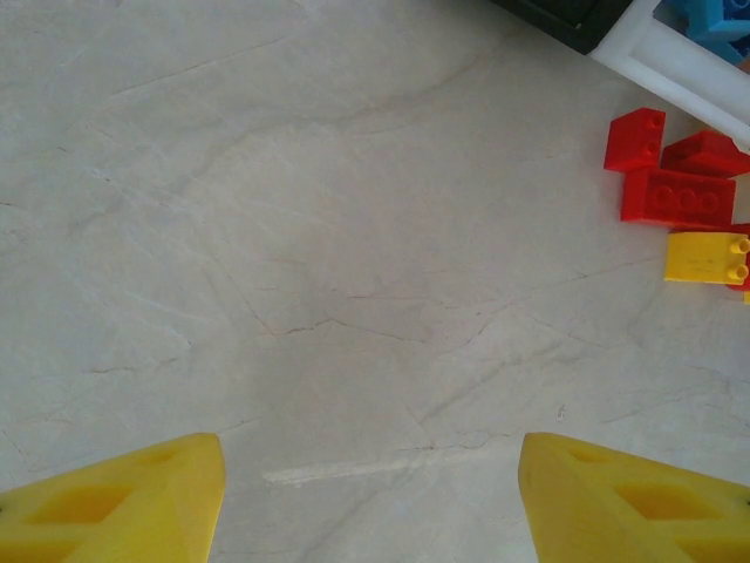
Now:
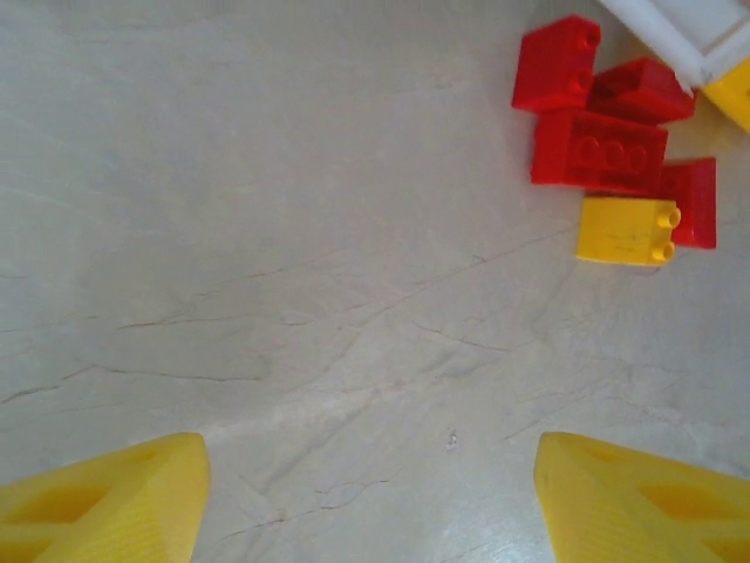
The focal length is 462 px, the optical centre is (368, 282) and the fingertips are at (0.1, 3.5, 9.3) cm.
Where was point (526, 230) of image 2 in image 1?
[619, 255]
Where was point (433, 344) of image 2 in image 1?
[545, 334]
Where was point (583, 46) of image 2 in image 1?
[650, 126]
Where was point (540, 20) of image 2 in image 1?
[622, 111]
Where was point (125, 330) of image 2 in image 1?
[350, 299]
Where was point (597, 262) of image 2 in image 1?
[681, 281]
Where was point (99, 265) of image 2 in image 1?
[341, 260]
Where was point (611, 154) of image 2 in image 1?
[684, 199]
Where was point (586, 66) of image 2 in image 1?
[654, 139]
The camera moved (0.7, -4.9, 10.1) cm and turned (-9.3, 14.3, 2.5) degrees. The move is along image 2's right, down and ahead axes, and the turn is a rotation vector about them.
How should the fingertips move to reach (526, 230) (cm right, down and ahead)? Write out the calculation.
In image 1: (619, 255)
Lens distortion: small
With the camera's turn undone = (619, 255) rotated by (9.3, -14.3, -2.5) degrees = (486, 176)
Disparity in y = 176 - 230 = -54 px
Pixels from centre = 176 - 282 = -106 px
Depth = (focal length * move down - pixels from centre * move ahead) / disparity = (462 * (-4.9) - (-106) * 10.1) / (-54) = (-2263.8 - (-1070.6)) / (-54) = -1193.2 / (-54) = 22.1 cm
Right of the camera = (x - centre x) * depth / focal length = (526 - 368) * 22.1 / 462 = 7.6 cm
Down from the camera = (y - centre y) * depth / focal length = (230 - 282) * 22.1 / 462 = -2.5 cm
From the fingertips = (right, down, depth) - fingertips = (7.6, -2.5, 22.1) - (0.1, 3.5, 9.3) = (7.5, -6.0, 12.8) cm
Is that point where the fingertips would close? no
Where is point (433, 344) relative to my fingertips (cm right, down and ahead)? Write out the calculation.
In image 1: (545, 334)
Lens distortion: small
With the camera's turn undone = (545, 334) rotated by (9.3, -14.3, -2.5) degrees = (422, 253)
Disparity in y = 253 - 344 = -91 px
Pixels from centre = 253 - 282 = -29 px
Depth = (focal length * move down - pixels from centre * move ahead) / disparity = (462 * (-4.9) - (-29) * 10.1) / (-91) = (-2263.8 - (-292.9)) / (-91) = -1970.9 / (-91) = 21.7 cm
Right of the camera = (x - centre x) * depth / focal length = (433 - 368) * 21.7 / 462 = 3.1 cm
Down from the camera = (y - centre y) * depth / focal length = (344 - 282) * 21.7 / 462 = 2.9 cm
From the fingertips = (right, down, depth) - fingertips = (3.1, 2.9, 21.7) - (0.1, 3.5, 9.3) = (3.0, -0.6, 12.4) cm
Is that point where the fingertips would close? no
